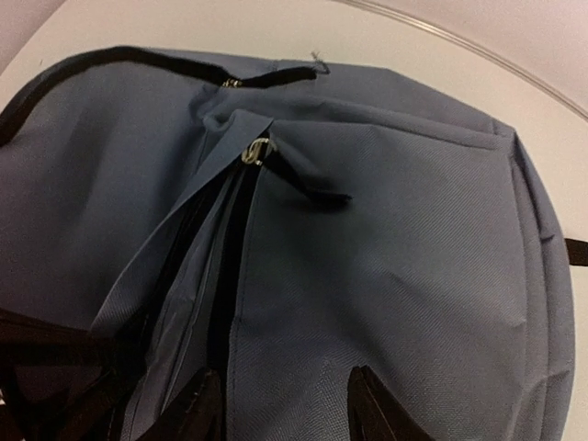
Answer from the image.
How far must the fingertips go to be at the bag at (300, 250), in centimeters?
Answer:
approx 6.5 centimeters
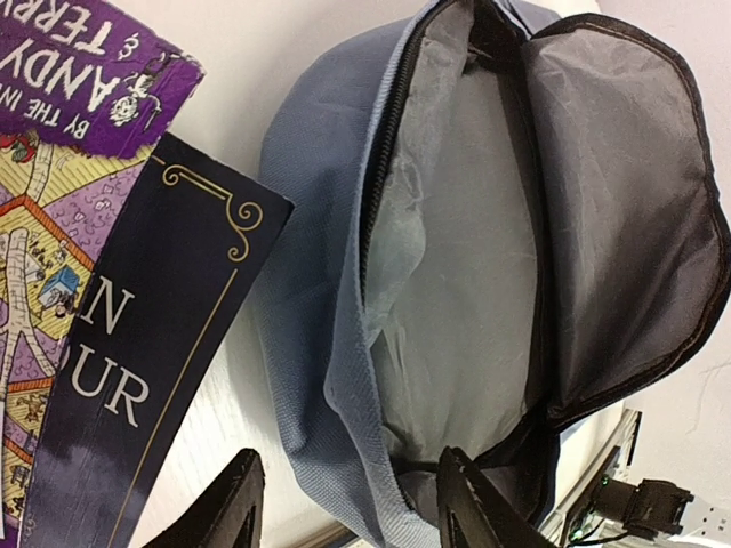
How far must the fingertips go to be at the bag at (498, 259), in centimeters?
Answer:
approx 15.3 centimeters
